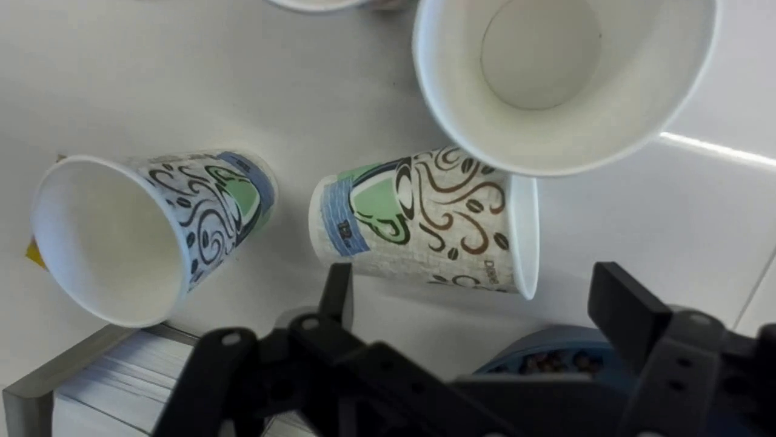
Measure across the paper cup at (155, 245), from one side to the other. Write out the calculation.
Actual size ≈ 8.3 cm
Edges: (152, 158), (158, 322)
Size in the image = √((158 - 152)² + (322 - 158)²) = 164 px
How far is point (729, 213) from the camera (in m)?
0.246
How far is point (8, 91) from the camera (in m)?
0.349
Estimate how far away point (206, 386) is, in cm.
9.1
